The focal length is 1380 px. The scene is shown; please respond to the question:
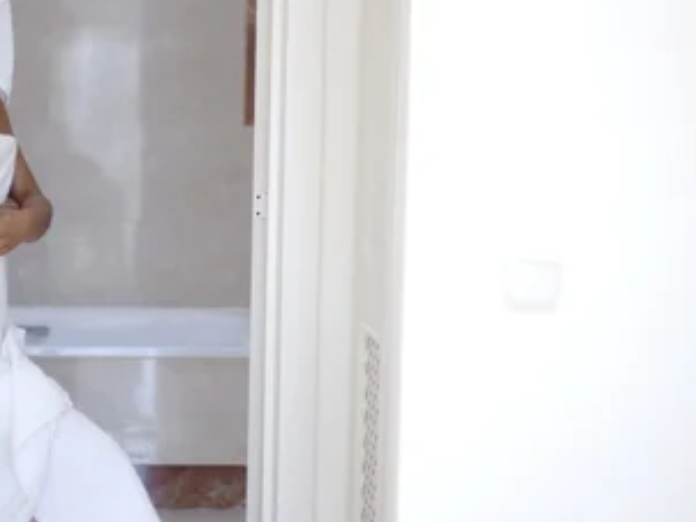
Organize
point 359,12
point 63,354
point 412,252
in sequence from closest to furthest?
point 412,252, point 359,12, point 63,354

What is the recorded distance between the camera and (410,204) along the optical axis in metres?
2.02

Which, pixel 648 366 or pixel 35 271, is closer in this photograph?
pixel 648 366

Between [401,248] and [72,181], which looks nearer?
[401,248]

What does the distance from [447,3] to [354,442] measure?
865mm

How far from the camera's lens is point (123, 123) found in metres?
4.43

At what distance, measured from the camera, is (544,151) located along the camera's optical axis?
2.05 meters

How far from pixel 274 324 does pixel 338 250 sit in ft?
0.59

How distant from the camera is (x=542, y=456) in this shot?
6.88 feet

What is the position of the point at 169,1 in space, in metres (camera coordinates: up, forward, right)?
(0.83, 4.39, -0.57)

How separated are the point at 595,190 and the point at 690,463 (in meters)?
0.44

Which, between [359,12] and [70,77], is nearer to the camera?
[359,12]

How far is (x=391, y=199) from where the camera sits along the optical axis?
211cm

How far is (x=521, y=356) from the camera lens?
6.81ft

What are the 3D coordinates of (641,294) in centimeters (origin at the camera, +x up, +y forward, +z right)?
(-5, 209, 43)

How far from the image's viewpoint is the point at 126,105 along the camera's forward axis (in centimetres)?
442

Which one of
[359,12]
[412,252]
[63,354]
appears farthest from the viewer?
[63,354]

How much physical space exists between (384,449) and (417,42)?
0.63 metres

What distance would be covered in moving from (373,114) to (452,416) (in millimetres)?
552

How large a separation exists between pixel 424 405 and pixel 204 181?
252 cm

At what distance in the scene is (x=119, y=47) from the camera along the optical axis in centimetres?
440

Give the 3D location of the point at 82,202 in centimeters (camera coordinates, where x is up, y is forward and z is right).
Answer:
(19, 444, -86)

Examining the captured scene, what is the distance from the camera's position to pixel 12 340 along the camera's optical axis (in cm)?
247
